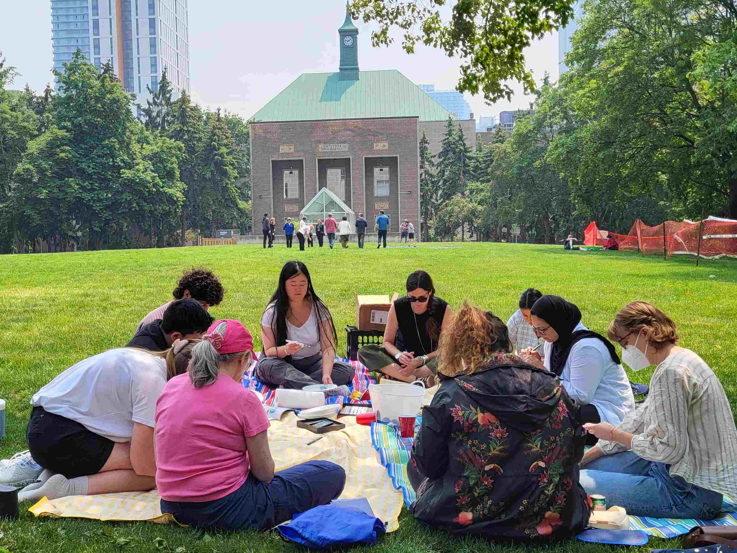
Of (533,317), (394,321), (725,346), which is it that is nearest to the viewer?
(533,317)

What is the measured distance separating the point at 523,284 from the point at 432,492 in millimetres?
12737

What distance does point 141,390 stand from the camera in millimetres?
4107

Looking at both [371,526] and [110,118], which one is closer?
[371,526]

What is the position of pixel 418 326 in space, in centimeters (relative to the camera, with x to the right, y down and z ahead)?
(49, 50, 734)

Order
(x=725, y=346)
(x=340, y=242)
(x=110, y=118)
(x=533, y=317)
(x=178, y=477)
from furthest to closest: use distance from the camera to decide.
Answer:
(x=110, y=118) > (x=340, y=242) > (x=725, y=346) > (x=533, y=317) > (x=178, y=477)

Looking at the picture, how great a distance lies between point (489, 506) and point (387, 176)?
2462 inches

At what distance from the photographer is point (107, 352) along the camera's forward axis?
431cm

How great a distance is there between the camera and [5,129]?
4816cm

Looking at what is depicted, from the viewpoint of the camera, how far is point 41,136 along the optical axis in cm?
4884

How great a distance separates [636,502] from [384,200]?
61707 mm

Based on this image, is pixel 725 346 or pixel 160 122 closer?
pixel 725 346

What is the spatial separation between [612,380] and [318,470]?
2183 mm

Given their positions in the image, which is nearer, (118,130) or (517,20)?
(517,20)

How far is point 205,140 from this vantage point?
66.6 metres

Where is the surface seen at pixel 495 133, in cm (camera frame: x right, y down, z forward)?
(1260, -1432, 7504)

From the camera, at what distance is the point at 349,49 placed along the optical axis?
216ft

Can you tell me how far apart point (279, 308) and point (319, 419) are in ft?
5.94

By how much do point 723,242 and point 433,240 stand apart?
167 ft

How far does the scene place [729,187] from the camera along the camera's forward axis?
32180mm

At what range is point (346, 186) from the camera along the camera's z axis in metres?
65.6

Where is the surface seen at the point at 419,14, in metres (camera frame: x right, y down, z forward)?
(0.67, -3.52, 10.02)

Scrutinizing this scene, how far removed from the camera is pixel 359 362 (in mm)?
8579
